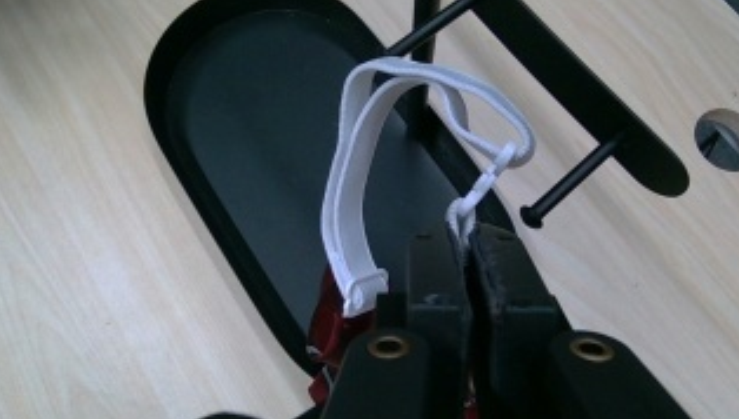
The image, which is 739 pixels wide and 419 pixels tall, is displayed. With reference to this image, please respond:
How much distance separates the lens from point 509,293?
0.077 meters

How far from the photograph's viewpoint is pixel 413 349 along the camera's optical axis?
6.9 cm

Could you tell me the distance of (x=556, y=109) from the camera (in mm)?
360

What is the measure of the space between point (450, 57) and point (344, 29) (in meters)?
0.079

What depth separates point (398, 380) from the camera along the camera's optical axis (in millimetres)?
63

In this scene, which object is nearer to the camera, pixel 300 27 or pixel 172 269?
pixel 172 269

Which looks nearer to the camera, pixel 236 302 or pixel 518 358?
pixel 518 358

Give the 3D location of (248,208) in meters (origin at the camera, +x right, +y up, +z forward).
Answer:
(-0.078, 0.001, 0.341)

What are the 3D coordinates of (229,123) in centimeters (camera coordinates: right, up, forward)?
(-9.5, 5.8, 36.0)

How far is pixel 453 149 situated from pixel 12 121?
0.299 m

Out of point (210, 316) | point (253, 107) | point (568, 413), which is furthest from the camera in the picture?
point (253, 107)

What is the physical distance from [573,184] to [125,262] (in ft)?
0.938

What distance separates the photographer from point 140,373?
1.029 feet

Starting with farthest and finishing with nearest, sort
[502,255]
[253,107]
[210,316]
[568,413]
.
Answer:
[253,107] > [210,316] > [502,255] > [568,413]

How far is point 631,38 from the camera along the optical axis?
376 mm

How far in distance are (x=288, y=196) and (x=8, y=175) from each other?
18.5 centimetres

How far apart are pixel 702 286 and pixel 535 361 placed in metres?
0.315

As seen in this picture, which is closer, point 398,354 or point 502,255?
point 398,354

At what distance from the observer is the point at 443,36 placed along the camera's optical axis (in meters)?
0.379

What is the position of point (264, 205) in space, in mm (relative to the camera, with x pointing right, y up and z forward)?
(-68, 2, 341)

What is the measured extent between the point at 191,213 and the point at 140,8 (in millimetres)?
166

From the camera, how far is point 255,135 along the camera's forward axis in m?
0.356

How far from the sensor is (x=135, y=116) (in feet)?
1.201
